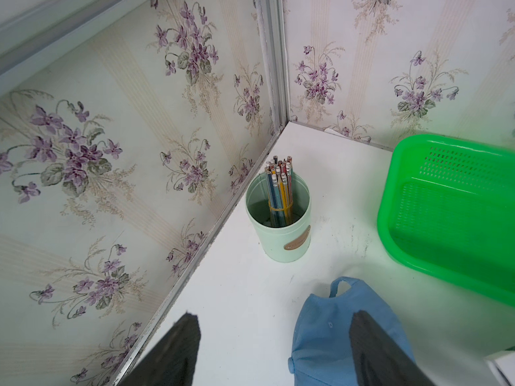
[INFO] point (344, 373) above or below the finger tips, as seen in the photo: below
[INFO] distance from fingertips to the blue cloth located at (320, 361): 29.0 cm
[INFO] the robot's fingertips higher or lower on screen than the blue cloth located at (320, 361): higher
